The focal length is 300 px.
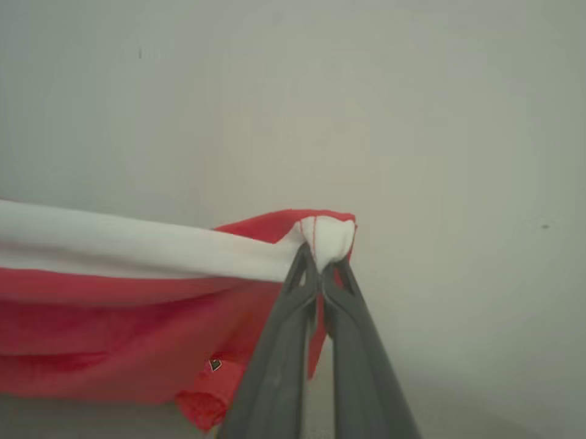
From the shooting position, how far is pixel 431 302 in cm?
38.7

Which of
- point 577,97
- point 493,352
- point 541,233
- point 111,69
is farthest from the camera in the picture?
point 111,69

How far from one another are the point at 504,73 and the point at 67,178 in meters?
0.730

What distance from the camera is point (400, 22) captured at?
315 mm

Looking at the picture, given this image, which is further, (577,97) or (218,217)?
(218,217)

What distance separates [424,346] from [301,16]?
46.1cm

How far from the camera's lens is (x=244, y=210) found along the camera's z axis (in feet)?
1.460

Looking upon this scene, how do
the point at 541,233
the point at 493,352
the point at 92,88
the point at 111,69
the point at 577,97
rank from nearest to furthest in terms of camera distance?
the point at 577,97, the point at 541,233, the point at 493,352, the point at 111,69, the point at 92,88

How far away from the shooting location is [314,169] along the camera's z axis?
391mm

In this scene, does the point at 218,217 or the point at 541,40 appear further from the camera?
the point at 218,217

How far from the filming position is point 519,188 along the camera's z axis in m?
0.310

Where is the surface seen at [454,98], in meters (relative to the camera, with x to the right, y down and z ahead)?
(0.176, -0.133, 0.313)

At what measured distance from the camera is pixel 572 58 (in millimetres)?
264

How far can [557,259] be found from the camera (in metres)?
0.313

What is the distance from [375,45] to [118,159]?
45.3 cm

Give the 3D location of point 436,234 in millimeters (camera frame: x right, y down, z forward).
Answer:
(182, 18, 357)

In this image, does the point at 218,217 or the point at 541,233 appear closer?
the point at 541,233

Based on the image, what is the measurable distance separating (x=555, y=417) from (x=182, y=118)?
709 millimetres

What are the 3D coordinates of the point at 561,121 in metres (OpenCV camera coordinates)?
(0.281, -0.105, 0.280)

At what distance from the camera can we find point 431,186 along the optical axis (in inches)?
13.58

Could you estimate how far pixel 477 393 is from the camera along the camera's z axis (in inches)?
15.90

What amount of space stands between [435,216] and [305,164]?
7.01 inches

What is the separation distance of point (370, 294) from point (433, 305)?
0.089 meters
